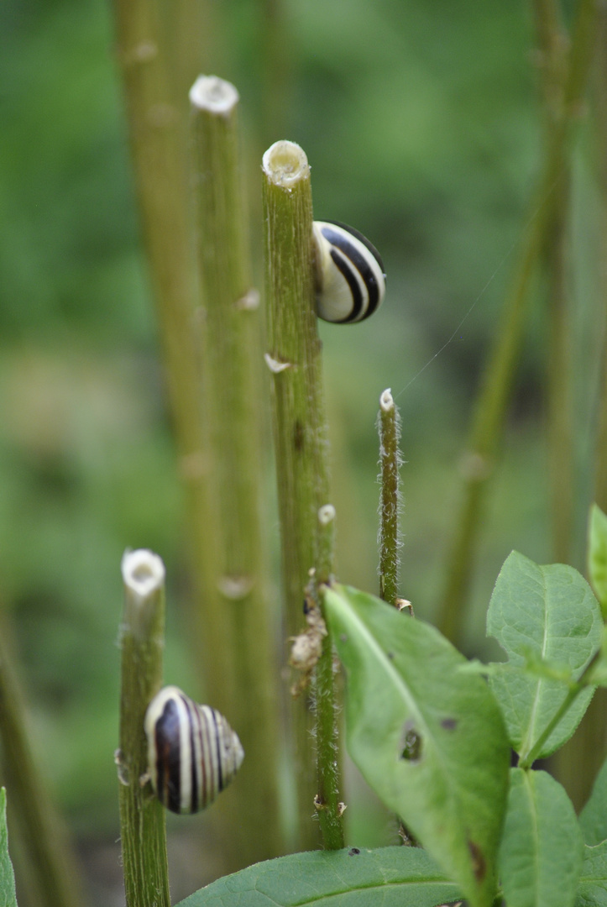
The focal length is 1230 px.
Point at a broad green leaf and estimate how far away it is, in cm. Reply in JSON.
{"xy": [547, 635], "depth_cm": 17.8}
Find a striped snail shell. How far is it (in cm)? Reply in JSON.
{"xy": [189, 751], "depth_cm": 17.7}
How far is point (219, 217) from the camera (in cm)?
22.4
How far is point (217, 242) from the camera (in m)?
0.23
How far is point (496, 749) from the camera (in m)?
0.15
